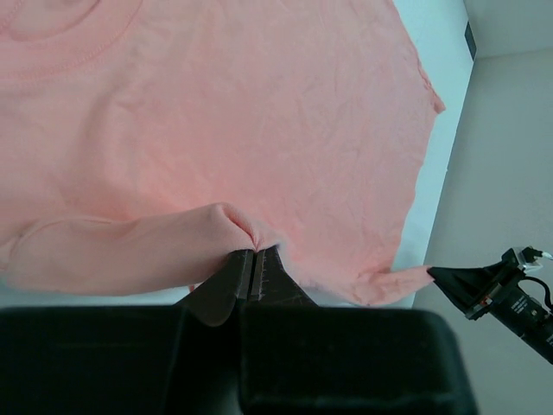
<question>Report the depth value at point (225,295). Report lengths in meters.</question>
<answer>roughly 0.087m</answer>
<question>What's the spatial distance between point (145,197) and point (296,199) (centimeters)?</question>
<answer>roughly 18.3cm</answer>
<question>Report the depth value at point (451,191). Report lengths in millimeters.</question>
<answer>roughly 829mm</answer>
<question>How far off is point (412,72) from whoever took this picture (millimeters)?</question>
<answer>roughly 552mm</answer>
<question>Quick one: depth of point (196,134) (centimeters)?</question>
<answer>roughly 27.6cm</answer>
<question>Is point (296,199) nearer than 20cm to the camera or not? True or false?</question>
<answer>false</answer>
